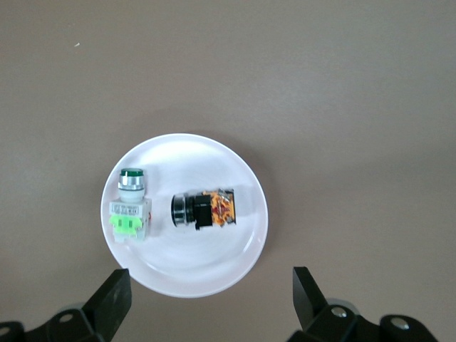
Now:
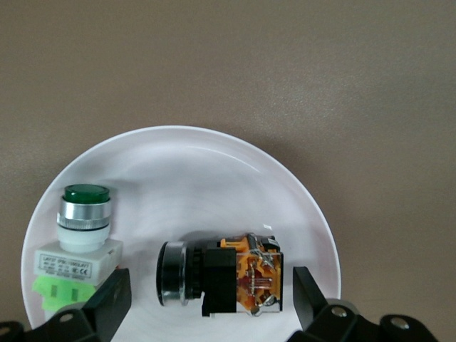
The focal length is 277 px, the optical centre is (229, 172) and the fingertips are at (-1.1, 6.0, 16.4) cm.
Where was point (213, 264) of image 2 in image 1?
[199, 203]
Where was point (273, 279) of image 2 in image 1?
[230, 208]
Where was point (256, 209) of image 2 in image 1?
[223, 175]
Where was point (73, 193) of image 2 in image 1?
[125, 172]
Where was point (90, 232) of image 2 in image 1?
[136, 191]
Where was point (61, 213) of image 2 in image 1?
[120, 182]
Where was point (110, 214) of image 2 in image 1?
[144, 183]
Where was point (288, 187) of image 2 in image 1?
[238, 162]
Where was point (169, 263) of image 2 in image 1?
[177, 205]
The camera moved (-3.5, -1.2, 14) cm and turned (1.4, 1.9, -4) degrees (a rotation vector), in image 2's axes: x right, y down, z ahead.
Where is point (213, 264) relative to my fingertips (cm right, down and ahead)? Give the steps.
In image 1: (199, 203)
Lens distortion: small
With the camera's turn undone = (199, 203) rotated by (-1.4, -1.9, 4) degrees = (187, 208)
Shift in y = 208 - 264 = -56 px
Pixels from centre = 208 - 172 = 36 px
Depth = (focal length × move down - pixels from centre × move ahead) / shift = (277 × (-1.2) - 36 × 14) / (-56) = (-332.4 - 504) / (-56) = -836.4 / (-56) = 14.9 cm
Right of the camera = (x - centre x) × depth / focal length = (213 - 229) × 14.9 / 277 = -0.9 cm
Down from the camera = (y - centre y) × depth / focal length = (264 - 172) × 14.9 / 277 = 4.9 cm
From the fingertips = (right, down, depth) - fingertips = (-0.9, 4.9, 14.9) - (-1.1, 6.0, 16.4) = (0.2, -1.1, -1.5) cm
Between the fingers? maybe
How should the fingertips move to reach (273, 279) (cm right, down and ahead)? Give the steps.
In image 1: (230, 208)
Lens distortion: small
With the camera's turn undone = (230, 208) rotated by (-1.4, -1.9, 4) degrees = (218, 215)
Shift in y = 215 - 279 = -64 px
Pixels from centre = 215 - 172 = 43 px
Depth = (focal length × move down - pixels from centre × move ahead) / shift = (277 × (-1.2) - 43 × 14) / (-64) = (-332.4 - 602) / (-64) = -934.4 / (-64) = 14.6 cm
Right of the camera = (x - centre x) × depth / focal length = (273 - 229) × 14.6 / 277 = 2.3 cm
Down from the camera = (y - centre y) × depth / focal length = (279 - 172) × 14.6 / 277 = 5.6 cm
From the fingertips = (right, down, depth) - fingertips = (2.3, 5.6, 14.6) - (-1.1, 6.0, 16.4) = (3.4, -0.4, -1.8) cm
Between the fingers? maybe
